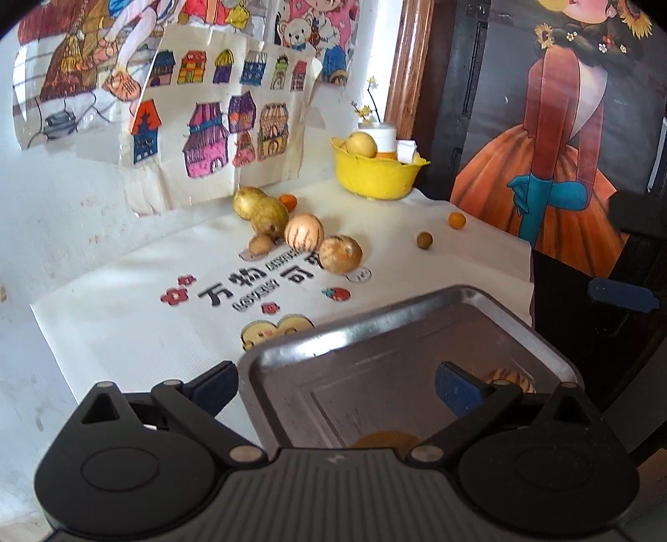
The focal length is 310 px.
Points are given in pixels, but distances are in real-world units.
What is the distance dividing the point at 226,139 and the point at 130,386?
36.1cm

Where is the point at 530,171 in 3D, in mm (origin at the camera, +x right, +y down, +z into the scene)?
(551, -334, 706)

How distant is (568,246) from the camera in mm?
730

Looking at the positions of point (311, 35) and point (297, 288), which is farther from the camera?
point (311, 35)

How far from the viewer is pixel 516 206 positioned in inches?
30.56

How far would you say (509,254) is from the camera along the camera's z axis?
51.7cm

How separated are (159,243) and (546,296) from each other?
1033mm

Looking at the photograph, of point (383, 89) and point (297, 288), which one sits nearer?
point (297, 288)

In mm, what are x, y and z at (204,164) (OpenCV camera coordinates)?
(-191, -181, 392)

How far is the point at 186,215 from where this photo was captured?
40.7cm

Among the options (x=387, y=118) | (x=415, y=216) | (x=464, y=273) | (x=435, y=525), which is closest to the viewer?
(x=435, y=525)

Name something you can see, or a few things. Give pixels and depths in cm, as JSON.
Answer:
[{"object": "yellow bowl", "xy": [375, 177], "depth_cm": 56.4}, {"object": "white printed cloth", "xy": [125, 317], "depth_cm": 25.6}, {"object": "metal tray", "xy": [417, 329], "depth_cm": 30.8}, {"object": "pale yellow fruit", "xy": [361, 145], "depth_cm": 52.3}]

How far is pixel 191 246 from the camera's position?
381 millimetres

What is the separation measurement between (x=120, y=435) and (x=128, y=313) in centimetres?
25.8

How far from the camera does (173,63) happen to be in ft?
0.860

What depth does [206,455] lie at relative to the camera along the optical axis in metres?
0.058

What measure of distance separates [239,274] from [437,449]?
319 mm

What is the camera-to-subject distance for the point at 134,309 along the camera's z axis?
26.8cm
